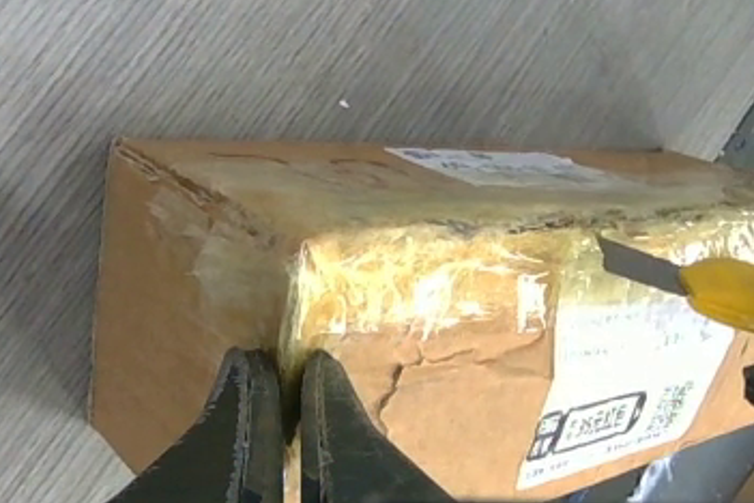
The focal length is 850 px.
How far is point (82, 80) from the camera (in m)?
0.175
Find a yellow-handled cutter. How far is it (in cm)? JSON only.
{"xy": [725, 289], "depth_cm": 15.4}
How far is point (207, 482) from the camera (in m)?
0.087
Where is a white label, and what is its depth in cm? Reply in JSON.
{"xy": [639, 364], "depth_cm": 20.2}
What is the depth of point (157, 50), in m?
0.183
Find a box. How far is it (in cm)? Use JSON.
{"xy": [529, 375], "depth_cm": 17.6}
